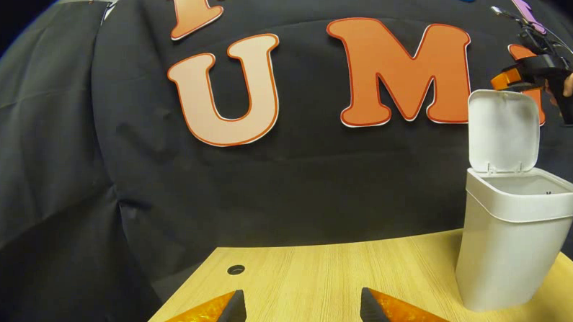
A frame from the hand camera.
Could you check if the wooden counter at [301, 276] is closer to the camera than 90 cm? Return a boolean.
True
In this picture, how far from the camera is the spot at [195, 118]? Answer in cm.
The depth is 56.1 cm.
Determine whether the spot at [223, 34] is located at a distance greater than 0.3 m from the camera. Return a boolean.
True
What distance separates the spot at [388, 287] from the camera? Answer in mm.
I'd say 408 mm.
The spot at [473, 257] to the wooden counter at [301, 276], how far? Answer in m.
Roughly 0.414 m.
